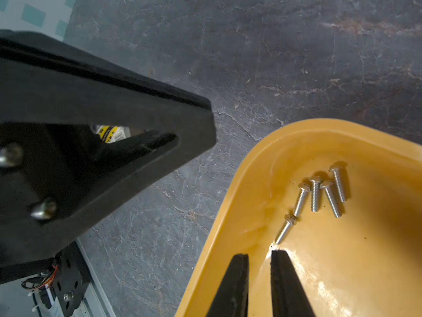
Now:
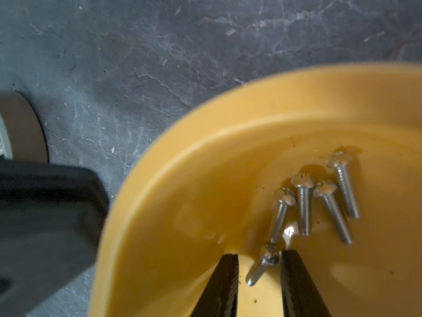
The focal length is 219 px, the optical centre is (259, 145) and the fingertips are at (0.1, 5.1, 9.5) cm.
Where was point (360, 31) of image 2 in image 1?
[344, 100]
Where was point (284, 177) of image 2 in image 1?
[305, 177]
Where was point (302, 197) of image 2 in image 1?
[314, 188]
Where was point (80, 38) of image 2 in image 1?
[186, 89]
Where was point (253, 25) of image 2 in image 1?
[290, 92]
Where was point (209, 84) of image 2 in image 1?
[261, 120]
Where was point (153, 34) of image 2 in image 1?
[232, 91]
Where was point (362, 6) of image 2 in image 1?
[345, 88]
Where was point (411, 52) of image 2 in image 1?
[368, 112]
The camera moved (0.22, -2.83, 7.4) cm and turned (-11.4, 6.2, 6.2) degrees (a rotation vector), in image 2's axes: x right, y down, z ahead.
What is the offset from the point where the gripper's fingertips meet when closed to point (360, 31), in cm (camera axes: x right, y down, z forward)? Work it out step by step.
In image 1: (344, 100)
Lens distortion: small
With the camera's turn undone = (344, 100) rotated by (11.4, -6.2, -6.2) degrees = (315, 46)
Shift in x = 315 − 360 = -45 px
Pixels from centre = 315 − 259 = 56 px
Depth = (focal length × move right − pixels from centre × move ahead) / shift = (219 × 0.22 − 56 × 7.4) / (-45) = (48.18 − 414.4) / (-45) = -366.22 / (-45) = 8.1 cm
Right of the camera ≈ 3.8 cm
Down from the camera ≈ -4.0 cm
From the fingertips = (right, down, depth) − fingertips = (3.8, -4.0, 8.1) − (0.1, 5.1, 9.5) = (3.7, -9.1, -1.4) cm
Is that point where the fingertips would close? no
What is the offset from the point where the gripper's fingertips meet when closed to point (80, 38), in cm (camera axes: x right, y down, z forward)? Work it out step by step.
In image 1: (186, 89)
Lens distortion: small
With the camera's turn undone = (186, 89) rotated by (11.4, -6.2, -6.2) degrees = (143, 46)
Shift in x = 143 − 80 = 63 px
Pixels from centre = 143 − 259 = -116 px
Depth = (focal length × move right − pixels from centre × move ahead) / shift = (219 × 0.22 − (-116) × 7.4) / 63 = (48.18 − (-858.4)) / 63 = 906.58 / 63 = 14.4 cm
Right of the camera ≈ -11.9 cm
Down from the camera ≈ -6.6 cm
From the fingertips = (right, down, depth) − fingertips = (-11.9, -6.6, 14.4) − (0.1, 5.1, 9.5) = (-12.0, -11.7, 4.9) cm
Is that point where the fingertips would close? no
